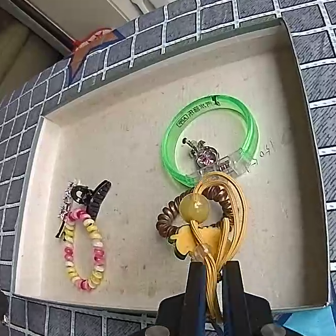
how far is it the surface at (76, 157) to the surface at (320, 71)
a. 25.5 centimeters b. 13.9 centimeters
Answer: a
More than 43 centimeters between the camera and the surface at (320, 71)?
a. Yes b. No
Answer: b
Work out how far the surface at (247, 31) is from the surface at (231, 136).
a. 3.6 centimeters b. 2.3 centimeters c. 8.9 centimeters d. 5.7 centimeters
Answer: c
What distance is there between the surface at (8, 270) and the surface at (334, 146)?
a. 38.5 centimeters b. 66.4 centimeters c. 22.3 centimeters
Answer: a
